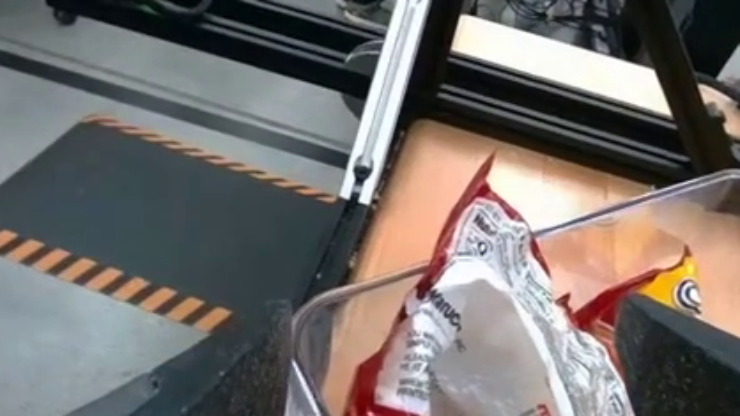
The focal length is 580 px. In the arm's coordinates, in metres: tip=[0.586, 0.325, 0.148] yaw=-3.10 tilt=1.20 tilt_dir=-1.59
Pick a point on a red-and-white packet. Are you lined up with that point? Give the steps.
Red-and-white packet: at (478, 393)
Going straight down, the gripper lands at: (439, 376)
Gap right in the image ≈ 0.013 m
Gap up in the image ≈ 0.007 m (measured in the arm's xy plane; from this camera angle, the point appears below the landing spot)
Image right, in the arm's axes = (cos(yaw), sin(yaw)) = (cos(-3.10), sin(-3.10)) = (-0.999, -0.042)
Image up, in the arm's axes = (-sin(yaw), cos(yaw)) = (0.042, -0.999)
Move = gap right × image right + gap up × image up = 0.013 × (-0.999, -0.042) + 0.007 × (0.042, -0.999) = (-0.013, -0.008) m
New position = tip + move = (0.586, 0.325) + (-0.013, -0.008) = (0.573, 0.317) m
Distance to move = √((-0.013)² + (-0.008)²) = 0.015 m
Lined up (within 0.02 m)? 0.015 < 0.02, so yes
